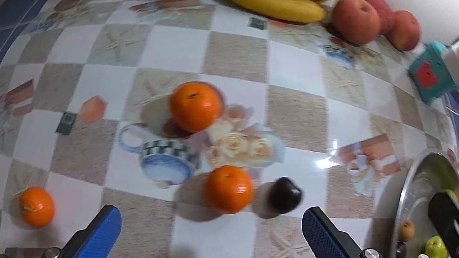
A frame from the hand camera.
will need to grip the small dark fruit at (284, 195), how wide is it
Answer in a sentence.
The breadth of the small dark fruit at (284, 195) is about 27 mm.
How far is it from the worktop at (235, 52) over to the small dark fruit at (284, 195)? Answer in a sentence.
A string stretched from the worktop at (235, 52) to the small dark fruit at (284, 195) would measure 151 mm.
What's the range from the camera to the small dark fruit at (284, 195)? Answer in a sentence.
In camera coordinates, the small dark fruit at (284, 195) has a depth of 157 mm.
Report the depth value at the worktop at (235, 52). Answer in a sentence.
Along the camera's viewing axis, the worktop at (235, 52) is 216 mm out.
